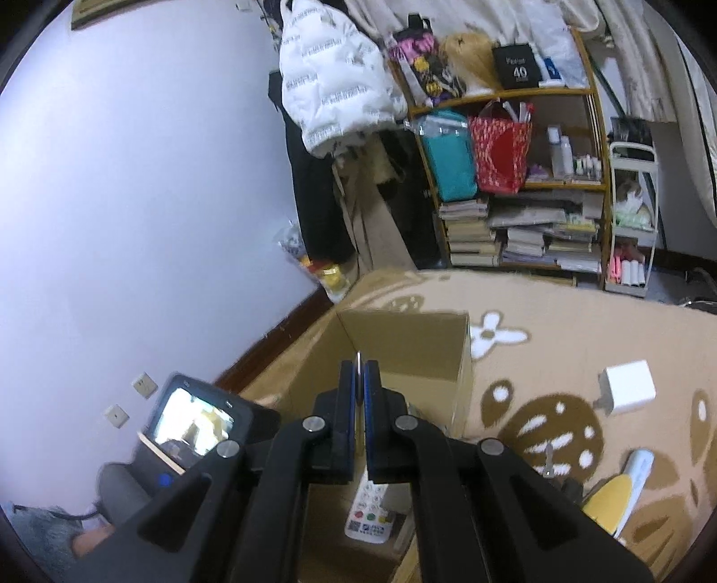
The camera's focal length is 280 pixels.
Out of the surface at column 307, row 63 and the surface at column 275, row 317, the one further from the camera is the surface at column 275, row 317.
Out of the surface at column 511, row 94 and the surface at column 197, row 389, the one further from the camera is the surface at column 511, row 94.
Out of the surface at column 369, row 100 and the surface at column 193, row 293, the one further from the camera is the surface at column 193, row 293.
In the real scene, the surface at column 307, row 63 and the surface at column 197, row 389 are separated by 90.4 centimeters, point to point.
